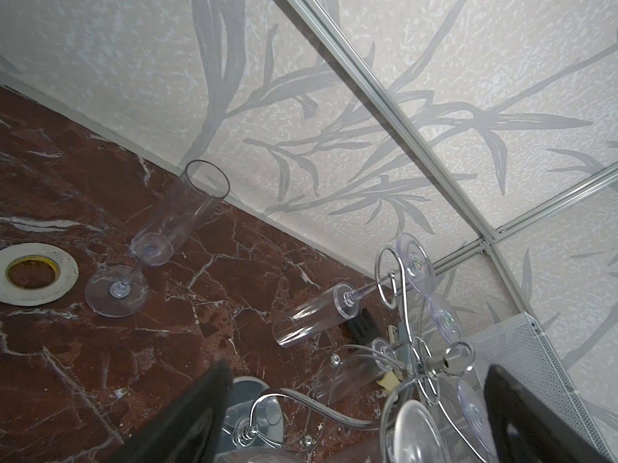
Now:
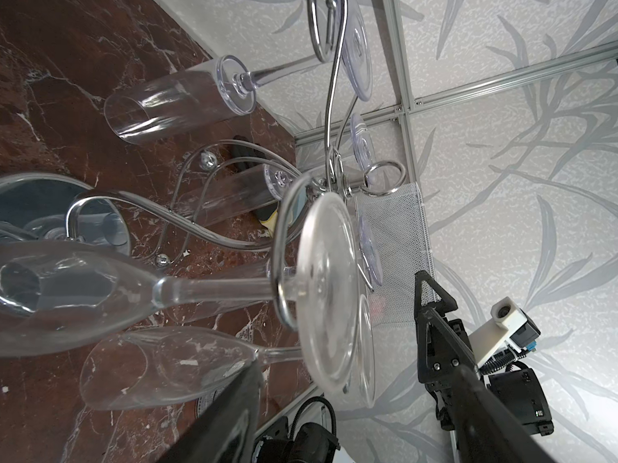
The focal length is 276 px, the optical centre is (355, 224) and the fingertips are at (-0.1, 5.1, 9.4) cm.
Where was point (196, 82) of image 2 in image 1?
[324, 301]
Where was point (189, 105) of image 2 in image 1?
[320, 315]
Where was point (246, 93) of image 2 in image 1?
[353, 303]
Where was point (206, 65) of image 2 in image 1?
[330, 290]
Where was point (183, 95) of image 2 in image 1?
[317, 309]
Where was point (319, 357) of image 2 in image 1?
out of view
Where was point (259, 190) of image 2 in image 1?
[373, 364]
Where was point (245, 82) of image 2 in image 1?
[352, 297]
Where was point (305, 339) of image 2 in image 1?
out of view
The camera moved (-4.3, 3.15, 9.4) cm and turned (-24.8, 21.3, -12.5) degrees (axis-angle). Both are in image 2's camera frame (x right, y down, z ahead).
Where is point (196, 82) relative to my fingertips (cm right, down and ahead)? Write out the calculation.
Match in image 1: (324, 301)
Lens distortion: small, but non-square pixels can throw off triangulation
Depth ≈ 22.2 cm
Right of the camera ≈ -12.8 cm
Down from the camera ≈ -10.7 cm
Offset = (right, down, depth) − fingertips = (-12.8, -10.7, 22.2) − (-0.1, 5.1, 9.4) = (-12.7, -15.8, 12.8) cm
If I closed now, would that point be between the fingertips? no
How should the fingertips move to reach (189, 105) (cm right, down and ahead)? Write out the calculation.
Match in image 1: (320, 315)
Lens distortion: small, but non-square pixels can throw off triangulation
Depth ≈ 23.4 cm
Right of the camera ≈ -14.1 cm
Down from the camera ≈ -9.4 cm
Offset = (right, down, depth) − fingertips = (-14.1, -9.4, 23.4) − (-0.1, 5.1, 9.4) = (-14.0, -14.5, 14.0) cm
If I closed now, would that point be between the fingertips? no
